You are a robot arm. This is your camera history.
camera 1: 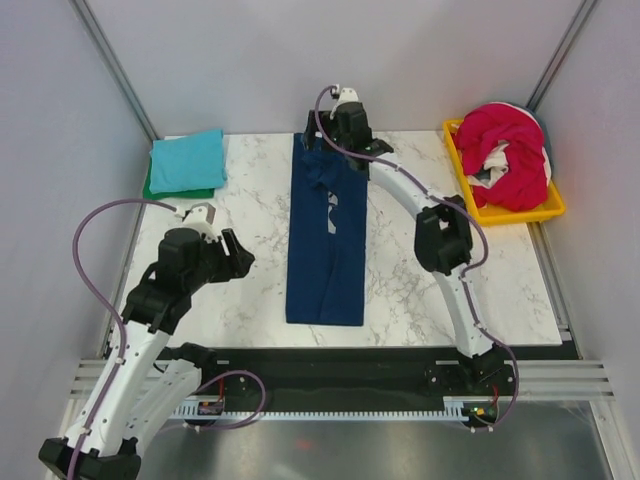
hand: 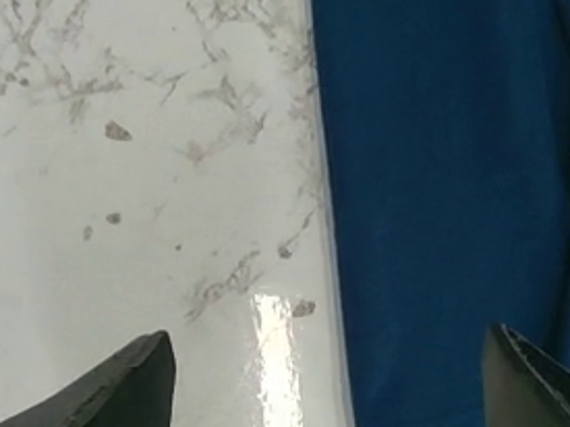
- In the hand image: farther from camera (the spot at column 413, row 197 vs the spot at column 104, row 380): spot at column 413, row 197
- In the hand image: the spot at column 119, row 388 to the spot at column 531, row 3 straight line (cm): 32.3
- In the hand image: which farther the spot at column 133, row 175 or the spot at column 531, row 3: spot at column 531, row 3
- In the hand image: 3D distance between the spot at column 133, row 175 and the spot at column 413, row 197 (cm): 12.1
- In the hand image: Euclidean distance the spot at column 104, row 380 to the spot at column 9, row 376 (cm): 20.7
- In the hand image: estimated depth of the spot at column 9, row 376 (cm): 30.5
